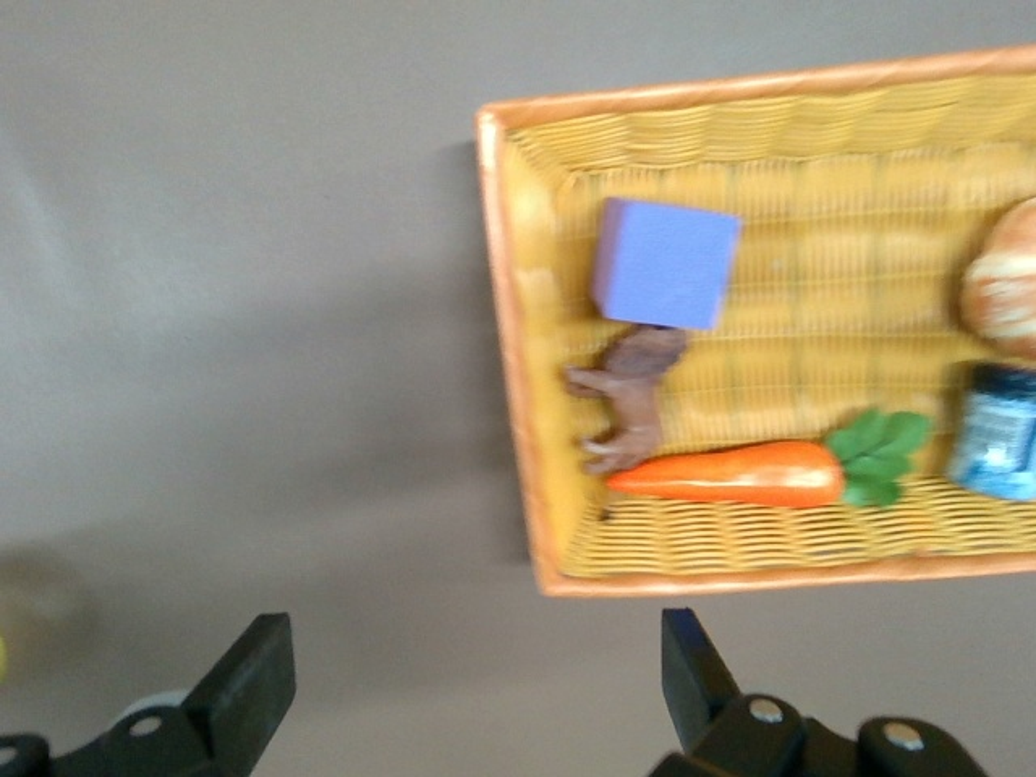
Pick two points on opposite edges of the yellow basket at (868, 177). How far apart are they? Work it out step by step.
Real span ≈ 28.6 cm
Edges: (755, 78), (802, 584)
Span in pixels = √((802 − 755)² + (584 − 78)²) = 508 px
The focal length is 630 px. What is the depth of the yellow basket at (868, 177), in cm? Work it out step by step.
Distance = focal length × real span ÷ span in pixels = 630 × 28.6 ÷ 508 = 35.5 cm
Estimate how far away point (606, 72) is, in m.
0.368
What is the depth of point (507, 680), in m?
0.457
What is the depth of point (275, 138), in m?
0.380
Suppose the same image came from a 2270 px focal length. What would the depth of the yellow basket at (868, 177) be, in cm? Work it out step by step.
Distance = focal length × real span ÷ span in pixels = 2270 × 28.6 ÷ 508 = 127.8 cm
